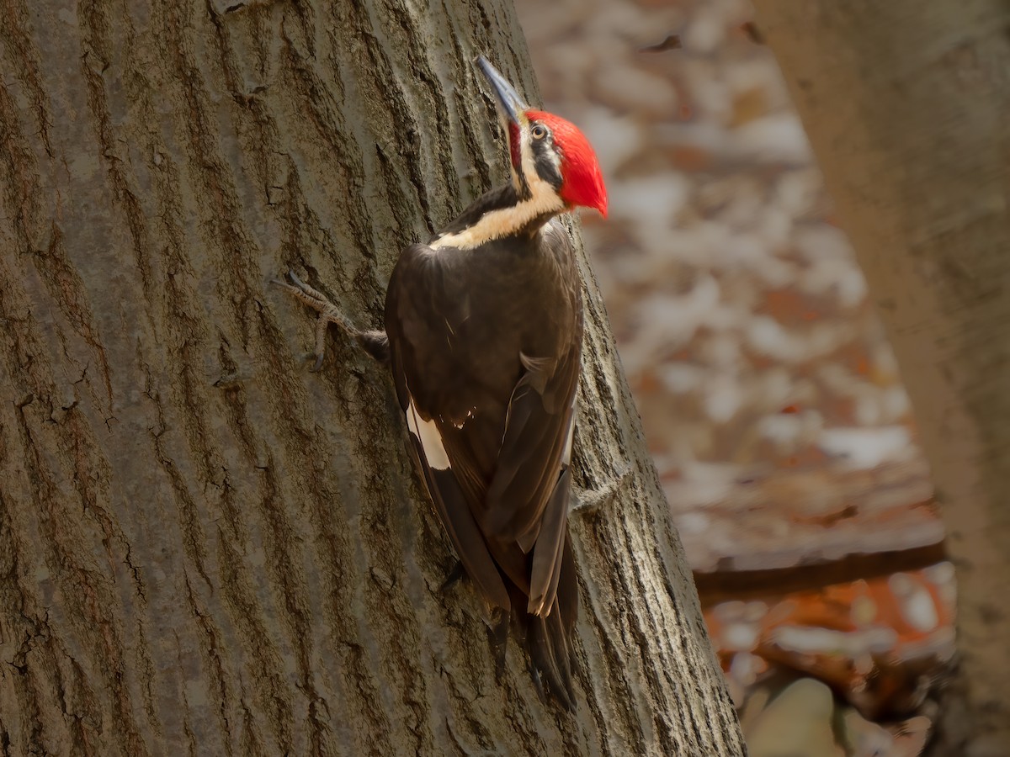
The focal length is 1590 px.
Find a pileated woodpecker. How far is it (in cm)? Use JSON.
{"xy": [500, 374], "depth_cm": 106.9}
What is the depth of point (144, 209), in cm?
99.4
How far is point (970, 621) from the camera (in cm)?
124.7
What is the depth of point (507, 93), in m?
1.08
